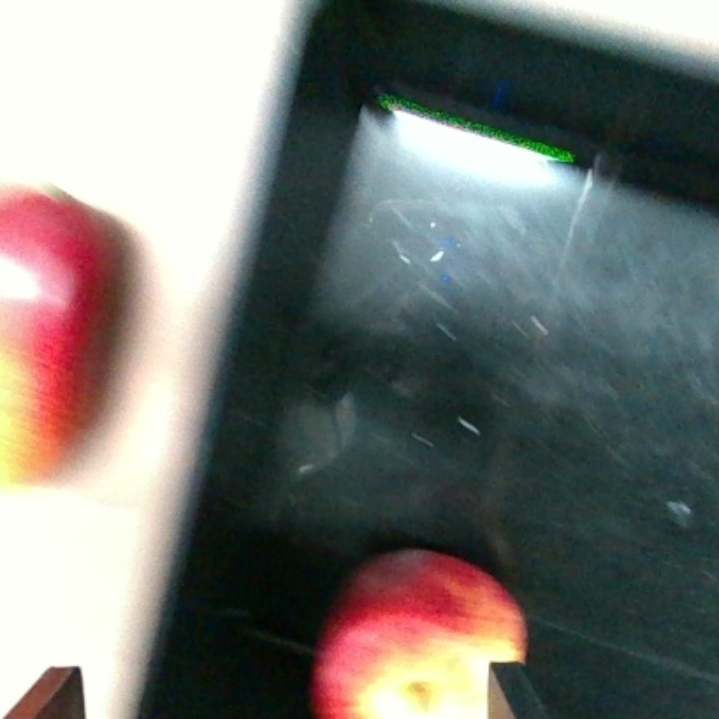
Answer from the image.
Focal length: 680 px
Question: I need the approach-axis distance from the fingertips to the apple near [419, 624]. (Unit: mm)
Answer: Still 55 millimetres.

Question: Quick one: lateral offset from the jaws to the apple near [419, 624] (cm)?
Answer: 3.8 centimetres right or so.

